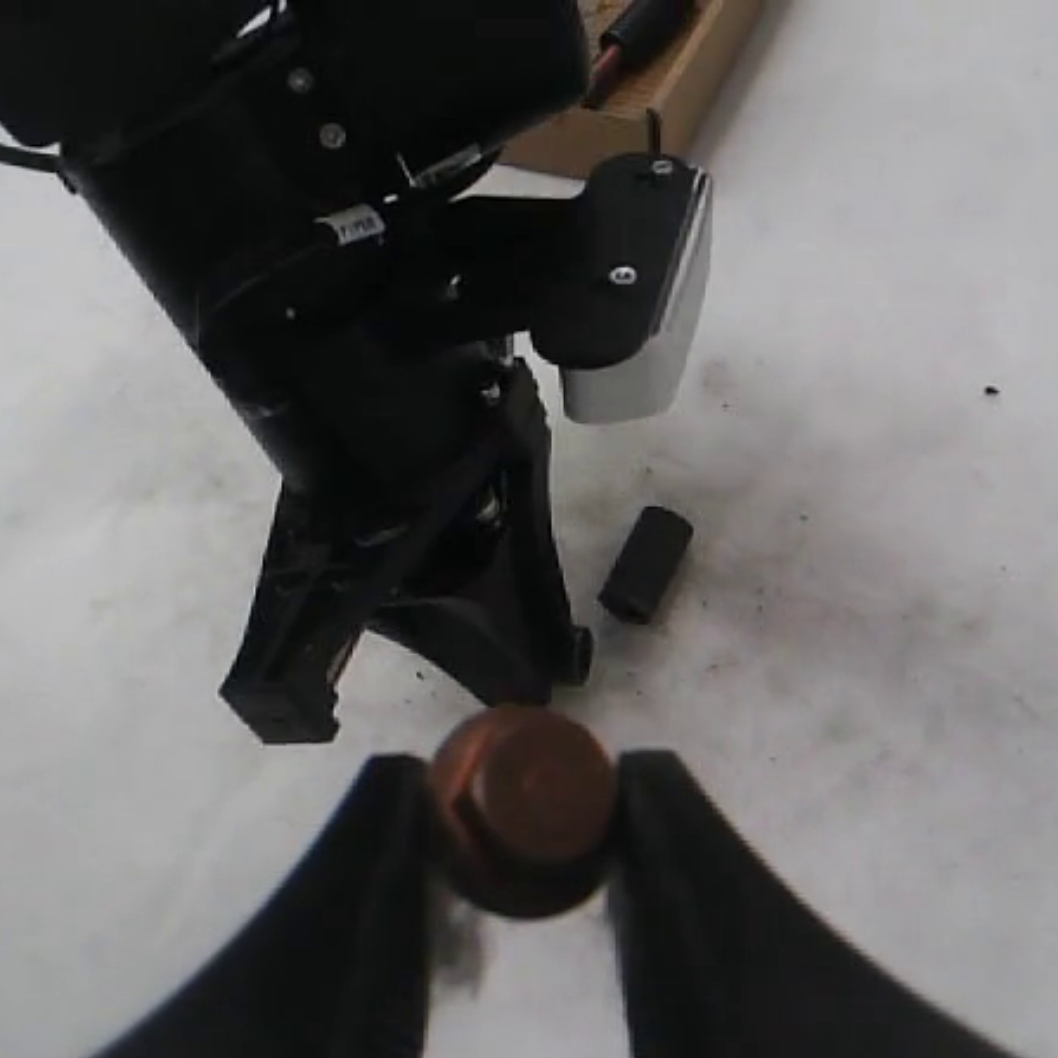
the rusty bolt near 519,791 distance from viewpoint (inches): 4
